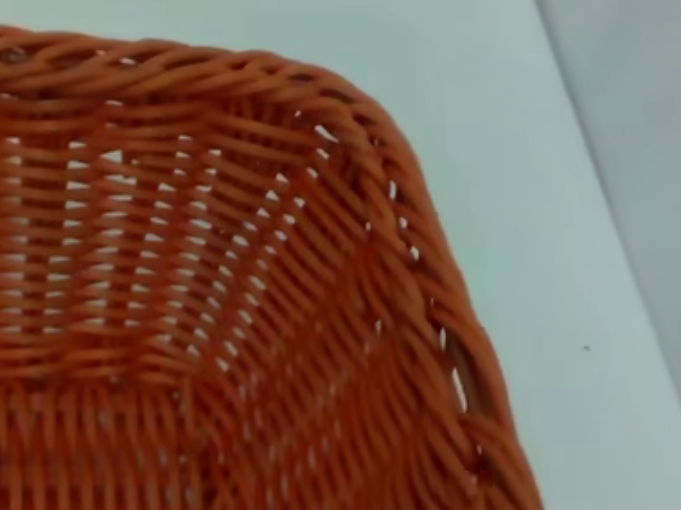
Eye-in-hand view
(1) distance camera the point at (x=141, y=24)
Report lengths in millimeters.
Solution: About 418 millimeters from the camera.
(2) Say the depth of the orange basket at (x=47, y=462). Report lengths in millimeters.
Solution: Estimated at 273 millimeters.
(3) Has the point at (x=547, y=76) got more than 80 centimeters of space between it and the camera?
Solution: No
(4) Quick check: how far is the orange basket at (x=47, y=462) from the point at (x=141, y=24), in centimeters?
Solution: ~20.3 centimeters
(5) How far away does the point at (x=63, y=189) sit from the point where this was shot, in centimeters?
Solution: It's 24.0 centimeters away.
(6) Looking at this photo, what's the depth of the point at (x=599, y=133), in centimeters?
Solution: Around 47.4 centimeters.
